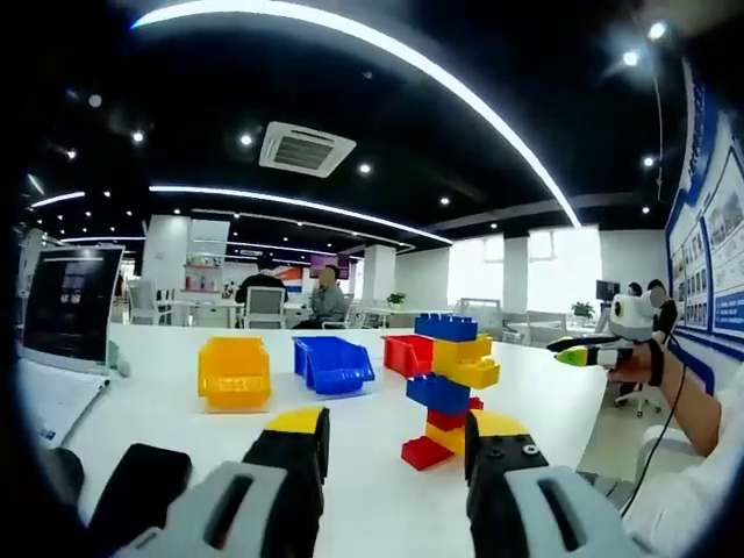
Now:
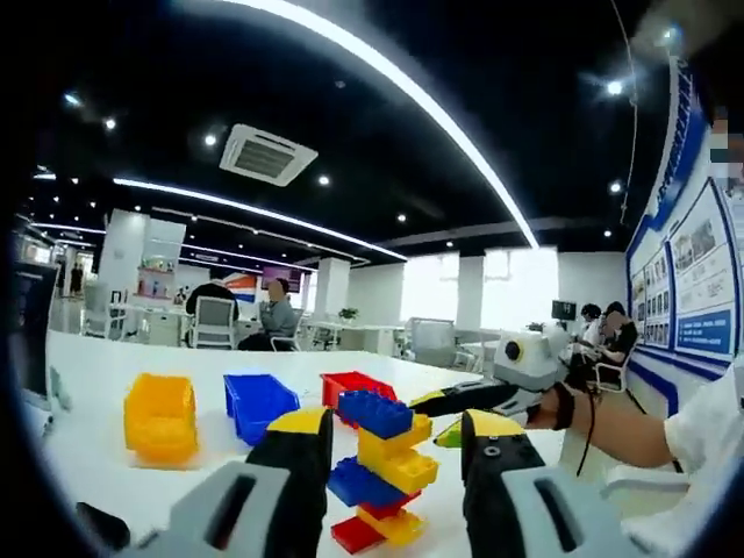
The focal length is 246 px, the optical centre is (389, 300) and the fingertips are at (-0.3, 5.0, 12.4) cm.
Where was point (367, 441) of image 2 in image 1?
[441, 349]
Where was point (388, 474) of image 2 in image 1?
[458, 376]
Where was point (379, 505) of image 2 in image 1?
[450, 411]
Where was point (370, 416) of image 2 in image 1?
[444, 325]
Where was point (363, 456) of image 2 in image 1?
[436, 366]
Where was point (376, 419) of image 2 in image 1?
[450, 325]
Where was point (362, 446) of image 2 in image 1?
[435, 358]
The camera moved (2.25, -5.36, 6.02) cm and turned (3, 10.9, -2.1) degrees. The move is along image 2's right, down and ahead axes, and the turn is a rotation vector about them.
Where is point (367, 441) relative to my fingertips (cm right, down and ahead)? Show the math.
Same point in image 1: (441, 349)
Lens distortion: too large to triangulate
Estimated depth ≈ 17.5 cm
Right of the camera ≈ -1.7 cm
Down from the camera ≈ 11.4 cm
Offset = (right, down, depth) − fingertips = (-1.7, 11.4, 17.5) − (-0.3, 5.0, 12.4) = (-1.4, 6.4, 5.1) cm
Between the fingers? no
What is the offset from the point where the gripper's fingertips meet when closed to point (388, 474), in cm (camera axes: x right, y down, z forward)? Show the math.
Same point in image 1: (458, 376)
Lens distortion: too large to triangulate
Estimated depth ≈ 15.6 cm
Right of the camera ≈ -0.1 cm
Down from the camera ≈ 13.6 cm
Offset = (right, down, depth) − fingertips = (-0.1, 13.6, 15.6) − (-0.3, 5.0, 12.4) = (0.2, 8.6, 3.2) cm
Between the fingers? no
